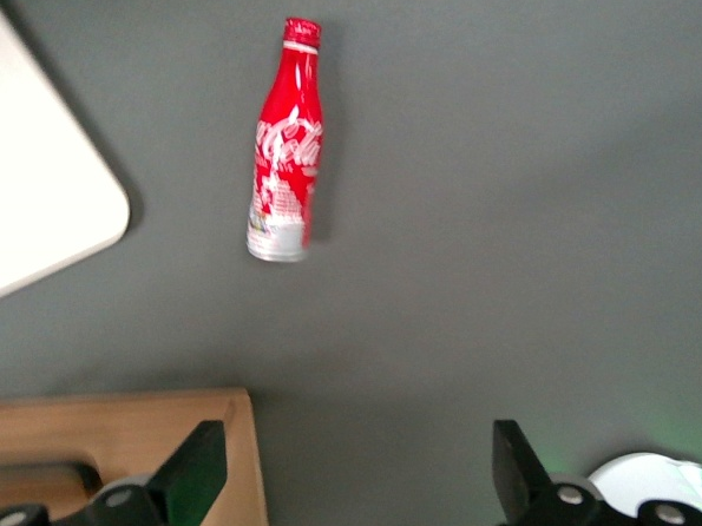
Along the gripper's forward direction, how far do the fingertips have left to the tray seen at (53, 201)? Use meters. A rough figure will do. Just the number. 0.24
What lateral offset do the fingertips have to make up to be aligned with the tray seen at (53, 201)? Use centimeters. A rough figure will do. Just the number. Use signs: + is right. -27
